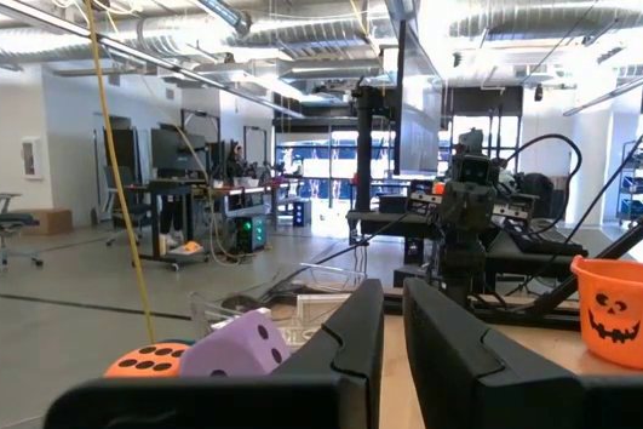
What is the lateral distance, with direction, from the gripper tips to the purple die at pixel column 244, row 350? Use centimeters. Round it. left by 11
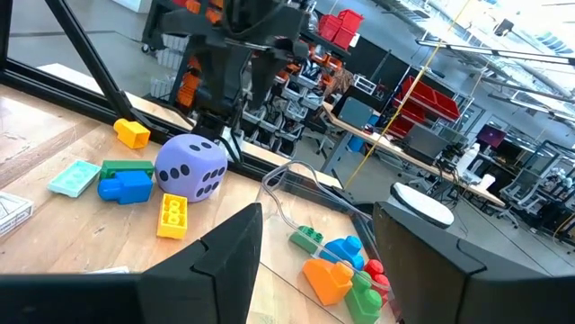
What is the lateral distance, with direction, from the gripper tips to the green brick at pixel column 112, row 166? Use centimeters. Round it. left by 25
